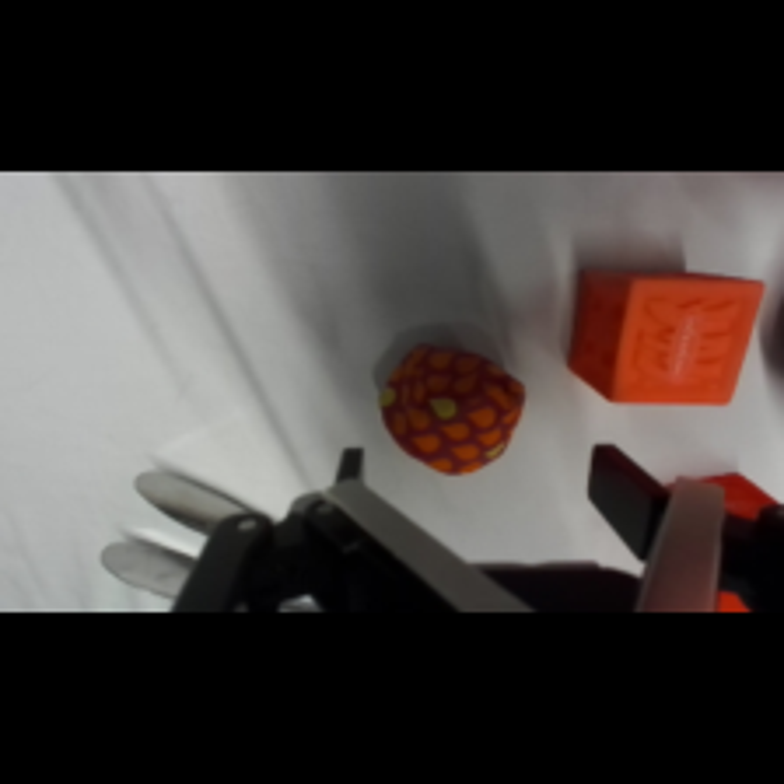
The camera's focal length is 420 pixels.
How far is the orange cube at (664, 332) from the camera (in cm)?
18.9
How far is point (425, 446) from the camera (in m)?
0.206
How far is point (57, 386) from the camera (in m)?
0.244
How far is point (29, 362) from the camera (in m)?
0.239
